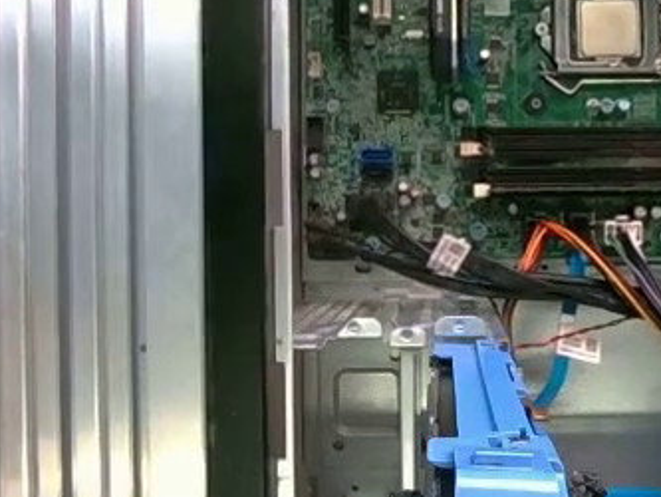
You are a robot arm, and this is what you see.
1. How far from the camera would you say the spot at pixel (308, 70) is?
406mm
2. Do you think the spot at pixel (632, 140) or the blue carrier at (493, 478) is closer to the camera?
the blue carrier at (493, 478)
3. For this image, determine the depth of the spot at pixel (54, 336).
456mm
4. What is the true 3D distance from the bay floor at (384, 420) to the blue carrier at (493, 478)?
299mm
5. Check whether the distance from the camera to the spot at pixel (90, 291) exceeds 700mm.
no
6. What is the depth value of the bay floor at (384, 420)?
427mm
